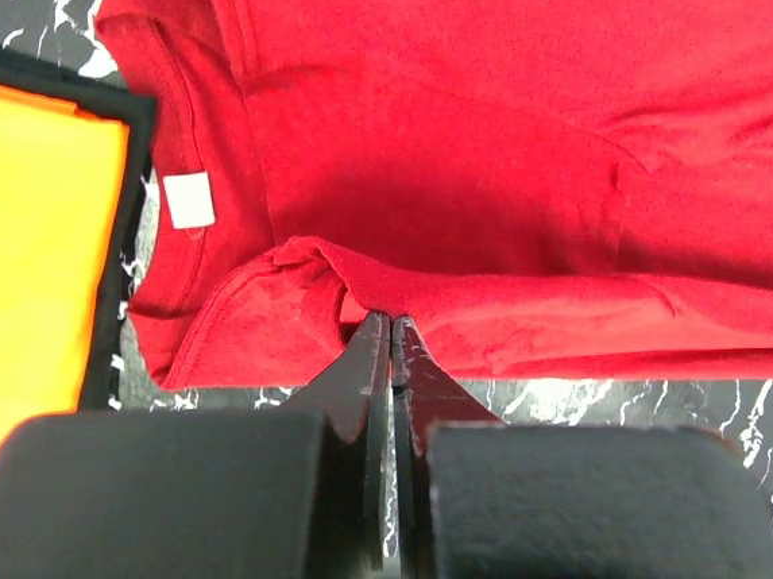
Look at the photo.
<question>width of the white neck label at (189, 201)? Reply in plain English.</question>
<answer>Probably around 22 millimetres.</answer>
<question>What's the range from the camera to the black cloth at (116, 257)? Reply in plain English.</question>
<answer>261 millimetres from the camera.</answer>
